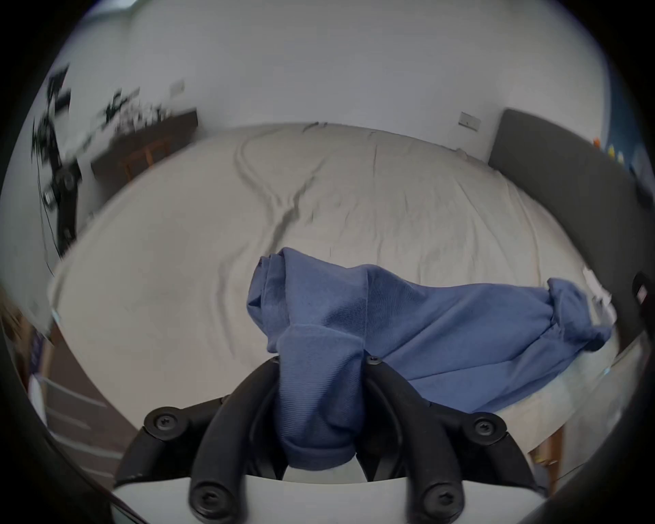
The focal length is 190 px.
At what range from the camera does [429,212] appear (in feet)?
1.274

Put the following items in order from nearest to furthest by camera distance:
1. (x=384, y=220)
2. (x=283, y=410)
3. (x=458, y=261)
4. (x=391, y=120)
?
(x=283, y=410)
(x=458, y=261)
(x=384, y=220)
(x=391, y=120)

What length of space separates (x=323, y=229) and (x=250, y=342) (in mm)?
208

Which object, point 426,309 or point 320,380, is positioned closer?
point 320,380

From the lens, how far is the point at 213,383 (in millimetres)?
153

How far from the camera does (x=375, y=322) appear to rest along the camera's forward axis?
16.6 centimetres

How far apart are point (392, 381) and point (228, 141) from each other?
1.127 m

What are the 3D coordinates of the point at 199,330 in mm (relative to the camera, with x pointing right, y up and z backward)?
(-152, -79, -189)

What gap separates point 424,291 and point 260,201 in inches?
13.29

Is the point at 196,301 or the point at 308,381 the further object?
the point at 196,301

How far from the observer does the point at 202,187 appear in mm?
423

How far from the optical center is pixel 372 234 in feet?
1.043

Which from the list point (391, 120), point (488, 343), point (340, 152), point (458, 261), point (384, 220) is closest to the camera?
point (488, 343)

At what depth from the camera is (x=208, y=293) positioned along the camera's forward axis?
0.725ft

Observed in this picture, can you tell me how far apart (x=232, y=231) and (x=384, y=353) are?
0.294 meters

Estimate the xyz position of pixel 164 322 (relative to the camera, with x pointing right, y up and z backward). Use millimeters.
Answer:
(-213, -78, -187)

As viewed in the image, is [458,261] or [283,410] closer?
[283,410]

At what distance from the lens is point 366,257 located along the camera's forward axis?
0.280 meters

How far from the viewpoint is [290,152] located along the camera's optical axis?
1.986 ft

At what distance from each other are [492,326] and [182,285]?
41.0 cm

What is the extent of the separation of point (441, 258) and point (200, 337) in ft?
1.208

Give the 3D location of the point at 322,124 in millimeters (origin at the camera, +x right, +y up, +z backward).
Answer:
(-33, 909, -1064)

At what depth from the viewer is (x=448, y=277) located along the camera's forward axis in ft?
0.858
